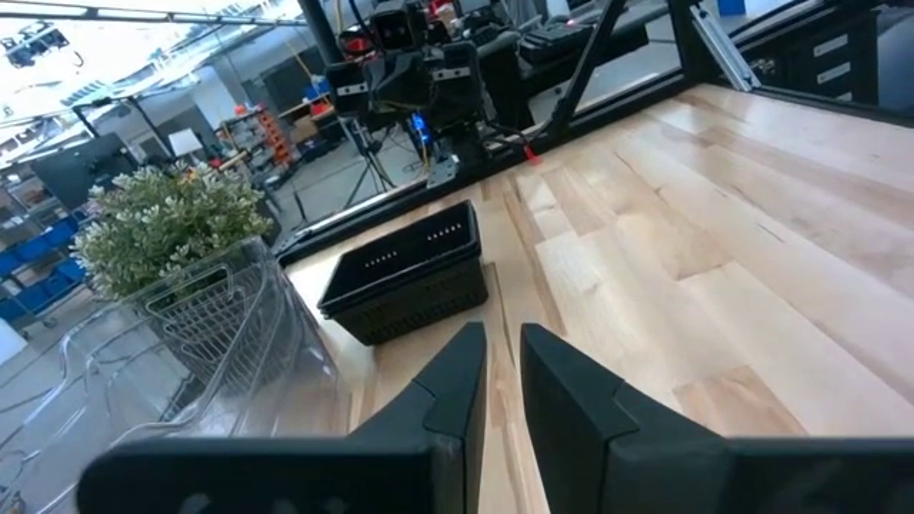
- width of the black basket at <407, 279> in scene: 15.5 cm.
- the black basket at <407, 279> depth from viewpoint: 40.5 cm.
